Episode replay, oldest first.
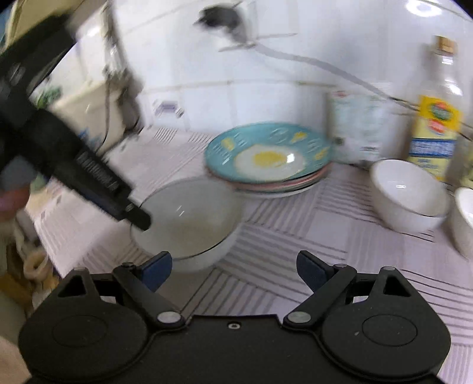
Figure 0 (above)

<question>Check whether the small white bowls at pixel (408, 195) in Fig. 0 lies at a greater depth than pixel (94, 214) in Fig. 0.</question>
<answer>nope</answer>
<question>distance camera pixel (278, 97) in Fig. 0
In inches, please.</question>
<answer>15.4 inches</answer>
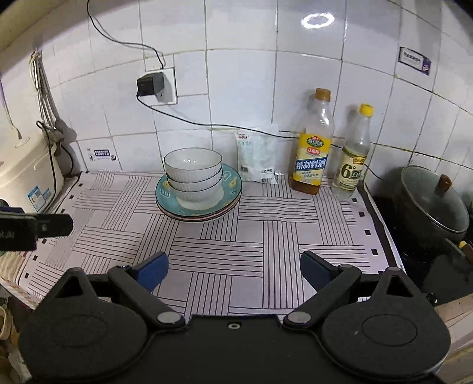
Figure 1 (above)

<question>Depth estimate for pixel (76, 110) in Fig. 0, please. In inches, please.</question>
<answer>16.8 inches</answer>
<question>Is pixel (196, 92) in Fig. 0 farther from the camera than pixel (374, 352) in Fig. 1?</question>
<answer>yep</answer>
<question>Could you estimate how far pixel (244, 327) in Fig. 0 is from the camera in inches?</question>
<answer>2.1 inches</answer>
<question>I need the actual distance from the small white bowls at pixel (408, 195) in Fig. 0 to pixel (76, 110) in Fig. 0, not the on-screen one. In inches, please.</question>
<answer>28.5 inches</answer>
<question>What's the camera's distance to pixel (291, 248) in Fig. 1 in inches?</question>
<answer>15.5 inches</answer>
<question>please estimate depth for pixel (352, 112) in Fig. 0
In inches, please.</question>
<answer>11.5 inches</answer>
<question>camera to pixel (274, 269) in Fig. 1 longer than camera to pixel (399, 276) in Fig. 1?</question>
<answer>yep</answer>
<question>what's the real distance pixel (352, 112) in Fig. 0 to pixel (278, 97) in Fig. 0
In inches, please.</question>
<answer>6.1 inches</answer>
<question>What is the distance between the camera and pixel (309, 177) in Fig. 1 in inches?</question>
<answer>19.7 inches</answer>
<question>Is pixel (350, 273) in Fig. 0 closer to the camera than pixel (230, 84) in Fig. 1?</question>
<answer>yep</answer>
